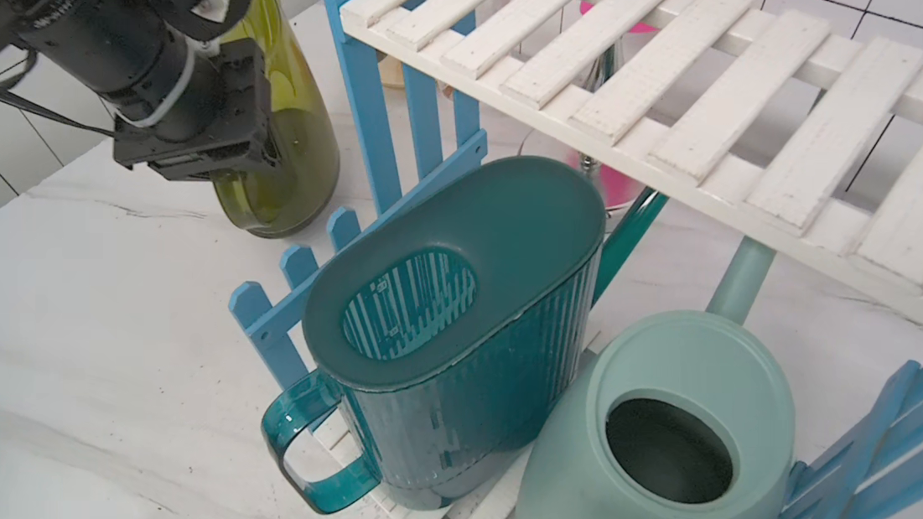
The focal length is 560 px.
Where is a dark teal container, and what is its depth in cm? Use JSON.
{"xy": [390, 332], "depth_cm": 30.3}
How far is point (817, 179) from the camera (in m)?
0.172
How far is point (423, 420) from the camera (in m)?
0.271
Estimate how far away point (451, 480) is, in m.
0.345
